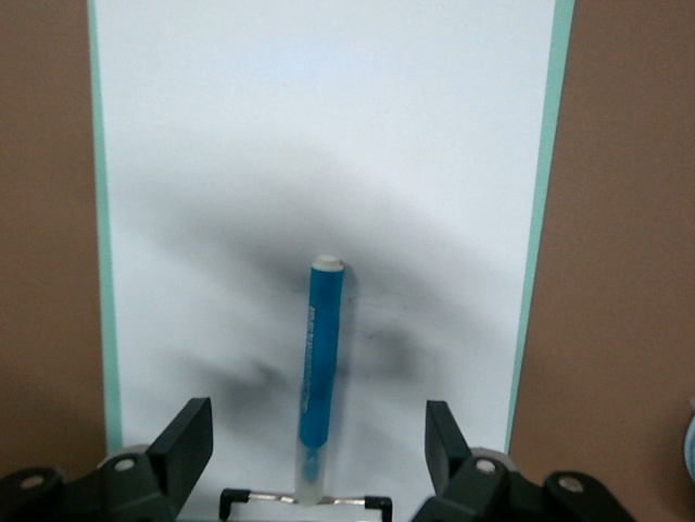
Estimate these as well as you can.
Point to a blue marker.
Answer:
[323, 358]
